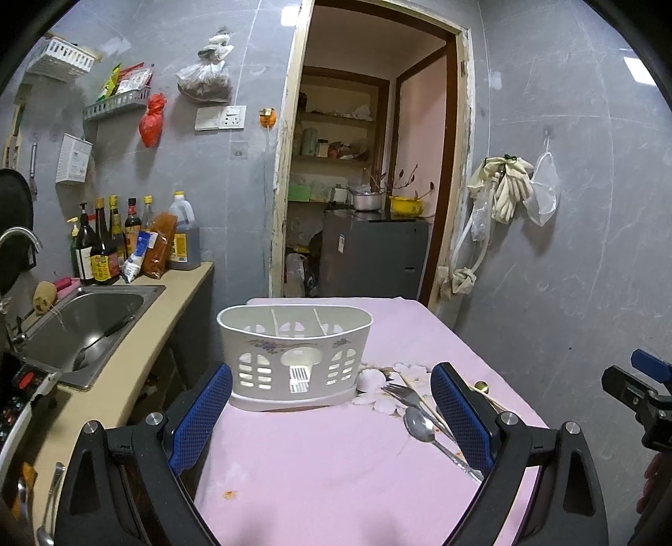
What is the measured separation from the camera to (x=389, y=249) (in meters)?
1.38

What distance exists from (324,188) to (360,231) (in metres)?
0.98

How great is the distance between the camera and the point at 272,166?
0.77 meters

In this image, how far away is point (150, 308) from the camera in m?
0.50

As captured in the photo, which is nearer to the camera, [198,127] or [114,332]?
[114,332]

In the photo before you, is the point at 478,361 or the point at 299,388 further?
the point at 478,361

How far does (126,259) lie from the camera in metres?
0.68

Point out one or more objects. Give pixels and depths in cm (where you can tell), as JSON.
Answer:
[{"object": "spoon", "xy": [420, 426], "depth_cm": 29.4}, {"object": "pink-clothed bench", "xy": [336, 471], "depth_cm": 24.1}, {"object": "white caddy", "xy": [294, 355], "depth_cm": 28.2}, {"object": "fork", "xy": [401, 393], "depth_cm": 35.8}, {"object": "sink", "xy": [84, 315]}]

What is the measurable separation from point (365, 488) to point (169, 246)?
79.4 centimetres

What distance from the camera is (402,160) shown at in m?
1.71

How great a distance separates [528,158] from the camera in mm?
648

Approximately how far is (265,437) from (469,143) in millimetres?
1180

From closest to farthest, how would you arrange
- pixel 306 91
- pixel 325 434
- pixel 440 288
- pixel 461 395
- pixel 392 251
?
pixel 461 395 → pixel 325 434 → pixel 440 288 → pixel 392 251 → pixel 306 91

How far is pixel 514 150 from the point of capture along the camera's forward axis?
27.95 inches

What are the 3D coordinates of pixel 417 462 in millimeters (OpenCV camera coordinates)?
(103, 204, 251)

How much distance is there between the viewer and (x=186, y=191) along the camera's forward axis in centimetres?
72.3

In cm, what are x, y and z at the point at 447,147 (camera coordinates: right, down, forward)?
(51.0, -64.6, 93.6)

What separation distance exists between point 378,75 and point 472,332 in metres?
2.12
